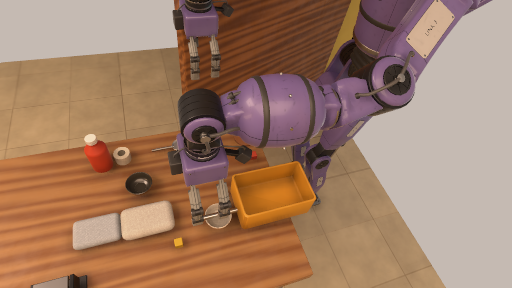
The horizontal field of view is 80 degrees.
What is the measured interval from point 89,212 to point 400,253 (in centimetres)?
155.0

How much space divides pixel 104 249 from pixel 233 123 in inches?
23.12

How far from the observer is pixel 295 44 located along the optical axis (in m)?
1.489

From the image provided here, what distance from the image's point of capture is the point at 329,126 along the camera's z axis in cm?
53.1

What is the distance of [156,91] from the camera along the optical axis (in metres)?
2.168

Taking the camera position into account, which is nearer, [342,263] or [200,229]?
[200,229]

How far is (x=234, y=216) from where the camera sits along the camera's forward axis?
3.000ft

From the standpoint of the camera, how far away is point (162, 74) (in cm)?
228.0

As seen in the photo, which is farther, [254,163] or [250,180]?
[254,163]

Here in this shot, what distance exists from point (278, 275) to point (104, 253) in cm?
46.6

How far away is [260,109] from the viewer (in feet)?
1.488

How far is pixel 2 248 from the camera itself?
0.783 meters

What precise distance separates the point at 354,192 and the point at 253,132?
61.39 inches

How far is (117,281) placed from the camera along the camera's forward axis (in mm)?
771

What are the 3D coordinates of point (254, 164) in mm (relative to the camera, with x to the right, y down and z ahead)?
(-5, 69, 1035)

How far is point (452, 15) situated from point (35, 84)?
2.384 meters

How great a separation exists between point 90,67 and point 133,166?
63.95 inches

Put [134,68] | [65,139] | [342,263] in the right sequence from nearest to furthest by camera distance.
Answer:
[342,263] → [65,139] → [134,68]

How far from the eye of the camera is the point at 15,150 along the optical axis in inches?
68.96

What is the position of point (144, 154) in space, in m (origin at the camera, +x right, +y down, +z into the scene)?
(-0.366, 0.034, 1.004)

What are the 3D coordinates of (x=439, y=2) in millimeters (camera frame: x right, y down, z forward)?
(354, -273, 590)

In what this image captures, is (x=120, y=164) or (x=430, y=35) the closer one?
(x=430, y=35)

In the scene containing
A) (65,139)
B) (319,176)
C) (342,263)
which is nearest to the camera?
(319,176)
